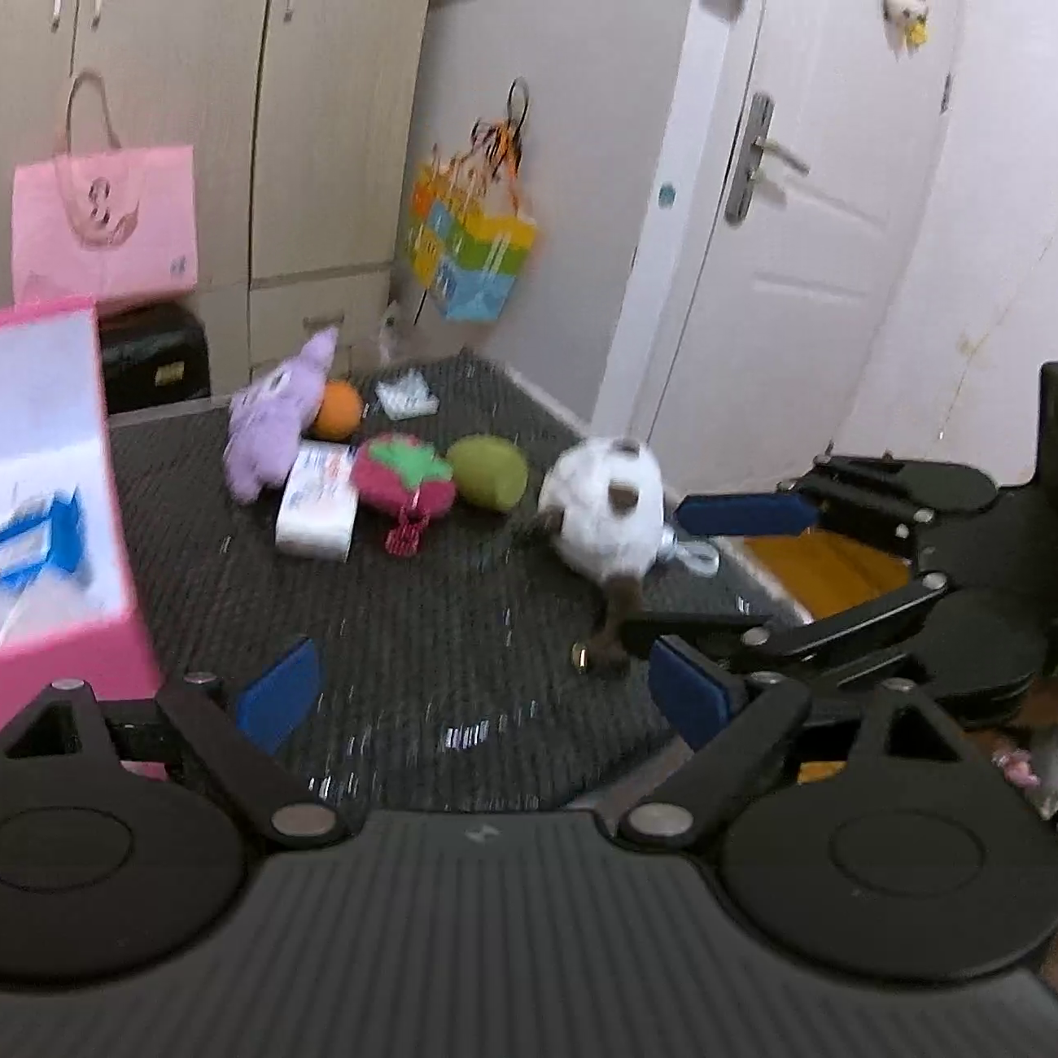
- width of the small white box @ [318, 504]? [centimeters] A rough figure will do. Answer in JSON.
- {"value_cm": 4}
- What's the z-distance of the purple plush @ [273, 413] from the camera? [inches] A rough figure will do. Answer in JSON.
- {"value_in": 14}
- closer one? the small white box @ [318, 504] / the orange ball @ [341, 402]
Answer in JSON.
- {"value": "small white box"}
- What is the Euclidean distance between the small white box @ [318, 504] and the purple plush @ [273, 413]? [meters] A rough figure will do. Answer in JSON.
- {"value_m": 0.07}
